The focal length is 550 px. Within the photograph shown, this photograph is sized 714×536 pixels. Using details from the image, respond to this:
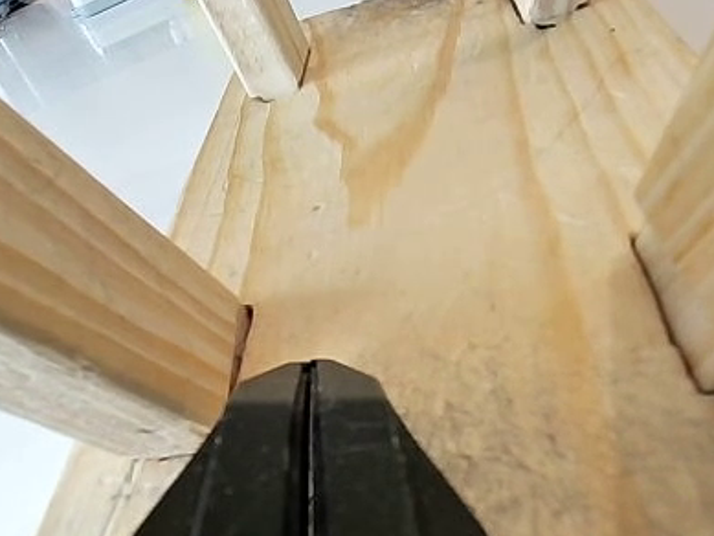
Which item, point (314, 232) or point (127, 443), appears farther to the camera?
point (314, 232)

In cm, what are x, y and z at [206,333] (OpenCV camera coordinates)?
(-3.3, 1.4, 12.0)

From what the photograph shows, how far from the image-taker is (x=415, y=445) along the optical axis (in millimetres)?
68

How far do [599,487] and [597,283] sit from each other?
43 mm

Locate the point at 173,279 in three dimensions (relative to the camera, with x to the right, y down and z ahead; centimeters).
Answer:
(-4.0, 0.3, 11.9)

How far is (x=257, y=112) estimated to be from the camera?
0.221 m

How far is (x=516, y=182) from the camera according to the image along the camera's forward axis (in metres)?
0.150

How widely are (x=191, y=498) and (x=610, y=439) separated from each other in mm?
70

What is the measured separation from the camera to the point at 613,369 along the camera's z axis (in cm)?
10.3

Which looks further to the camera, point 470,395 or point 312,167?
point 312,167

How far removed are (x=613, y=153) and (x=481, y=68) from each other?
0.066 metres

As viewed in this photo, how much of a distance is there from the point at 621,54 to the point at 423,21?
3.15 inches

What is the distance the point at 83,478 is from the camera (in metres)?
0.109

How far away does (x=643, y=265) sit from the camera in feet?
0.387

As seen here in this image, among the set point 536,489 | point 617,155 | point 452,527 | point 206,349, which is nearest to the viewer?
point 452,527

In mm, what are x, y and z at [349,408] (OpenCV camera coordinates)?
(-1, 19, 73)

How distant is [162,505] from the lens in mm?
58

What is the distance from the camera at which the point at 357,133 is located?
188mm

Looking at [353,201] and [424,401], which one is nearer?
[424,401]

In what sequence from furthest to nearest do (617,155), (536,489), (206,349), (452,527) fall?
(617,155) → (206,349) → (536,489) → (452,527)

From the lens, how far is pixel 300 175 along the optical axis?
0.181m

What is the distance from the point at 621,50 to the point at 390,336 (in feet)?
0.421

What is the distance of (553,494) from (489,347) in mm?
32
